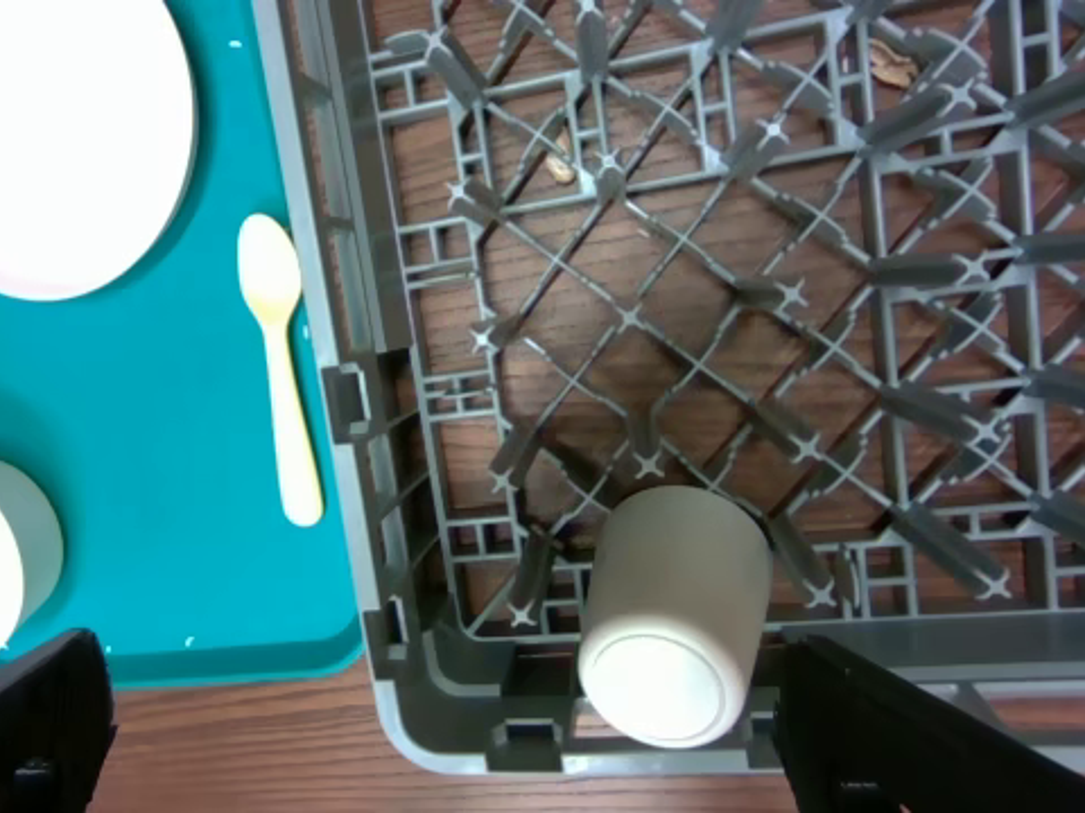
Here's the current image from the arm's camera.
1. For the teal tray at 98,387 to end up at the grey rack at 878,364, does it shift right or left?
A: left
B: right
B
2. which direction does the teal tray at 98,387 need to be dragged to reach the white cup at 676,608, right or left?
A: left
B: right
B
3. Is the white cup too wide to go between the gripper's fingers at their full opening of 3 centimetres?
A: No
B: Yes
B
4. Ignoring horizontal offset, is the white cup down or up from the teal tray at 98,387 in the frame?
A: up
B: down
B
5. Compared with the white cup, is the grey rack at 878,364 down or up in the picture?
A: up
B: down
A
